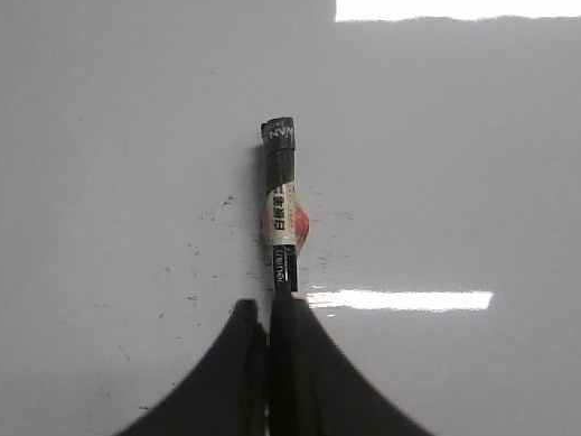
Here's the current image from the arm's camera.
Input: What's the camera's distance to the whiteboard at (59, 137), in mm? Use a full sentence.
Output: The scene depth at the whiteboard at (59, 137) is 350 millimeters.
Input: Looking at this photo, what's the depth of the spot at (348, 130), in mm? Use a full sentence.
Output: Measured from the camera, the spot at (348, 130) is 364 millimeters away.
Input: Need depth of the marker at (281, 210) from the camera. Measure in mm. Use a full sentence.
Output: Looking through the camera, the marker at (281, 210) is about 325 millimeters away.
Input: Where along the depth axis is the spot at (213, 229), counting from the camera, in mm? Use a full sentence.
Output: Looking through the camera, the spot at (213, 229) is about 347 millimeters away.
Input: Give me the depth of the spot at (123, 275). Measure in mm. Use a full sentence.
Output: The distance between the lens and the spot at (123, 275) is 338 millimeters.
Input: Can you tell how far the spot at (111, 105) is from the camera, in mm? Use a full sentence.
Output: The z-distance from the camera to the spot at (111, 105) is 356 millimeters.
